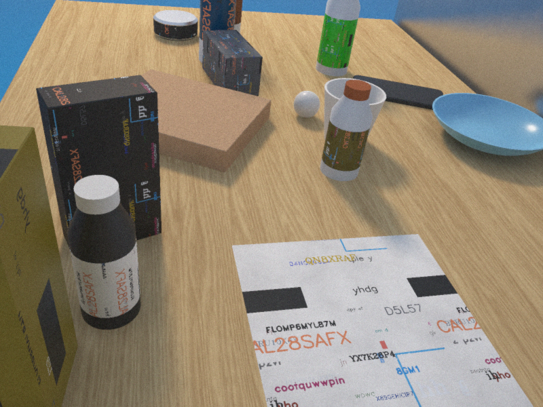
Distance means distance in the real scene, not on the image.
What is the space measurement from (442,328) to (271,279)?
6.35 inches

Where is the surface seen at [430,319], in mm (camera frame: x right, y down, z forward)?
(146, 107, 452)

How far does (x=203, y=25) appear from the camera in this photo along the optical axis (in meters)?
0.836

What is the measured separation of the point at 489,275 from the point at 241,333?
0.882ft

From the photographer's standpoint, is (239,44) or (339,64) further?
(339,64)

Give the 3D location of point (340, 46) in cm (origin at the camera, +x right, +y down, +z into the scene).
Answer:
(12.0, -27.4, 86.2)

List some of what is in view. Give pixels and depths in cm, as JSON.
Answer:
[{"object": "phone", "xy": [404, 92], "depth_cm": 84.9}, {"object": "bottle", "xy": [104, 254], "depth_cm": 35.6}, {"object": "box", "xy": [231, 61], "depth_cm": 73.8}]

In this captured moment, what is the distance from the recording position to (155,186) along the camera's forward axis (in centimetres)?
46.7

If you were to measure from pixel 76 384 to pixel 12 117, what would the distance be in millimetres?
431

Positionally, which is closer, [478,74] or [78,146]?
[78,146]

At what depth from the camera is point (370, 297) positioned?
466mm

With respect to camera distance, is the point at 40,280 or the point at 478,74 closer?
the point at 40,280

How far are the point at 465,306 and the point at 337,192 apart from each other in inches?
7.86

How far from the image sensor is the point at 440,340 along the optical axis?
433 millimetres

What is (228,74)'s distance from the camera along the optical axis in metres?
0.748

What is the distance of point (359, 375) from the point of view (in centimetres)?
39.6

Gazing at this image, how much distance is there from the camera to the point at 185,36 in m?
0.947

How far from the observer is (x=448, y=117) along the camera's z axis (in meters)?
0.781
